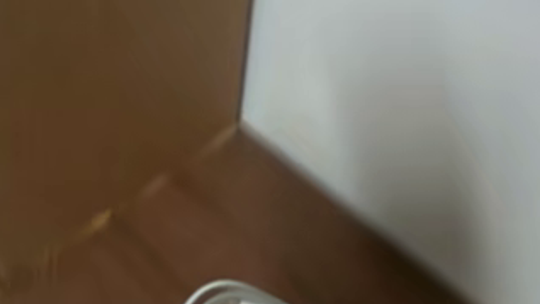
Need depth of pixel x=182, y=174 from the camera. Report lengths in mm.
Answer: 433 millimeters
In this photo, does pixel x=4, y=206 lie less than 100 millimeters from the point the shot was taken from?
Answer: No
Pixel x=214, y=272 is how far from the camera (mm)?
Answer: 384 millimeters
Work out how far pixel x=219, y=270 is from the camera's viewpoint. Report lengths in mm.
Answer: 384 millimeters
How far away does pixel x=136, y=43 sit from the point where this was shot (mm)?
Answer: 326 millimeters
camera to pixel x=204, y=119 distance pls
Report lengths in mm.
Answer: 426 millimeters
How far is pixel x=182, y=174 from pixel x=204, y=119 (mm)?
Answer: 47 millimeters
What's the as-the-crow-flies distance from pixel x=4, y=206 to pixel x=233, y=267 (mm)?
Answer: 158 millimeters
